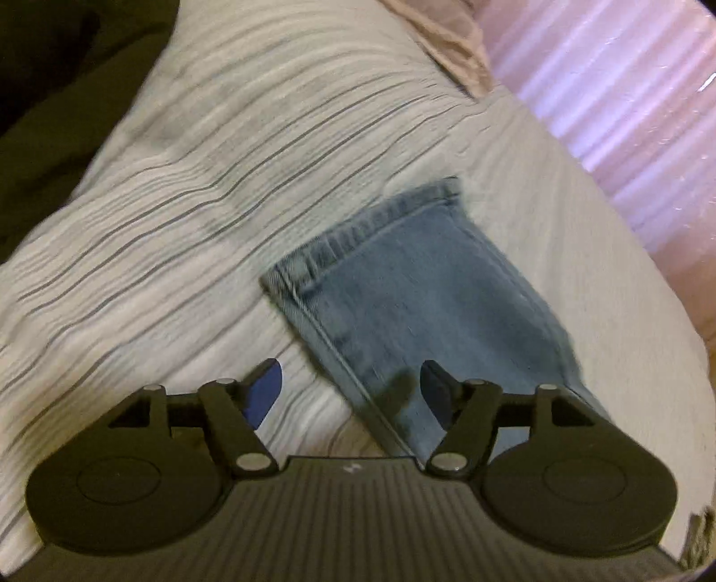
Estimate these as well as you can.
In this picture, how far from the camera is the spot at pixel <338, 141> in millimeters? Digits only.
169
Tell me how far into the scene the pinkish cloth at <447, 40> sits, measured from the camera. Answer in millimeters. Digits only.
402
Which is farther away in this picture, the spot at pixel <452, 112> or the spot at pixel <229, 160>?
spot at pixel <452, 112>
